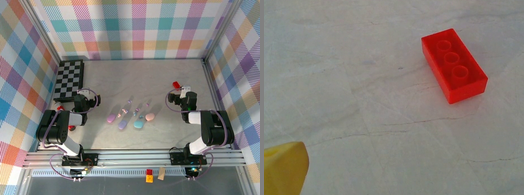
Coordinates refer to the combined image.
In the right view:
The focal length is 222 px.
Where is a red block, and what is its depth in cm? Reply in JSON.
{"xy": [454, 64], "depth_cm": 17.9}
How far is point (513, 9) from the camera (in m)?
0.25
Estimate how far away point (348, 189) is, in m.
0.15
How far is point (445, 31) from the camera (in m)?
0.20
